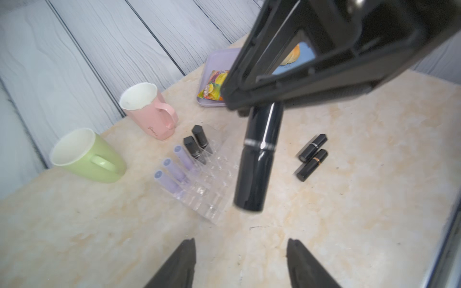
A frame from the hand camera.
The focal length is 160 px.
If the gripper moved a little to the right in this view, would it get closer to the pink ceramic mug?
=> No
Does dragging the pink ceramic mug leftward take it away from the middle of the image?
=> Yes
